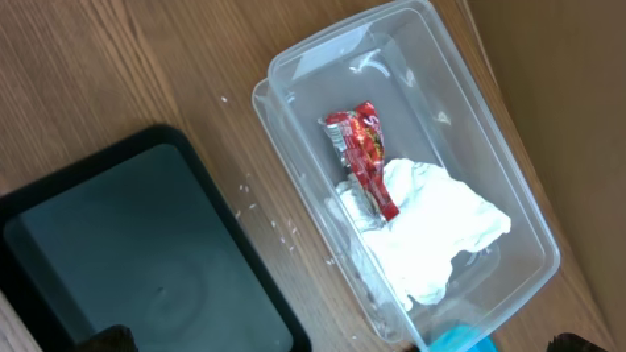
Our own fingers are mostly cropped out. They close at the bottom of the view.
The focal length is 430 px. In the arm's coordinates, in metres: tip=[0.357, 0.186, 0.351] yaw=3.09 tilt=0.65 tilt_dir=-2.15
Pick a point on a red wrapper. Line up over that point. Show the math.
Red wrapper: at (352, 125)
Going straight down, the gripper lands at: (215, 263)
Gap right in the image ≈ 0.137 m
Gap up in the image ≈ 0.149 m
Image right, in the arm's axes = (cos(yaw), sin(yaw)) = (cos(3.09), sin(3.09)) = (-0.999, 0.052)
Image up, in the arm's axes = (-sin(yaw), cos(yaw)) = (-0.052, -0.999)
Move = gap right * image right + gap up * image up = 0.137 * (-0.999, 0.052) + 0.149 * (-0.052, -0.999) = (-0.145, -0.142) m
Target = tip + move = (0.357, 0.186) + (-0.145, -0.142) = (0.212, 0.044) m
Distance to move = sqrt((-0.145)^2 + (-0.142)^2) = 0.203 m
Lined up before moving (within 0.02 m)? 0.203 >= 0.02, so no
